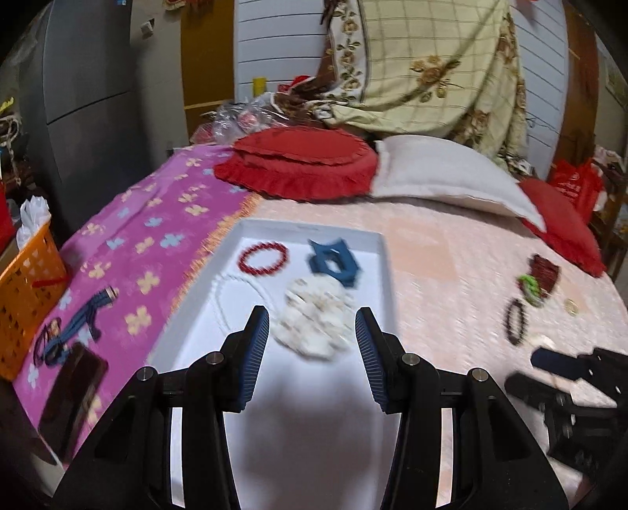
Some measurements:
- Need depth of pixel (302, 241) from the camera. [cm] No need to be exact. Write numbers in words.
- Thirty-four centimetres.
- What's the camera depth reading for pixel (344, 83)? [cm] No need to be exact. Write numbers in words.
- Eighty-one centimetres.
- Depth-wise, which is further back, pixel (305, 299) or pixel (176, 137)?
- Pixel (176, 137).
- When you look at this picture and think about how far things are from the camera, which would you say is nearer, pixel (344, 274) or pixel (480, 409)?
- Pixel (480, 409).
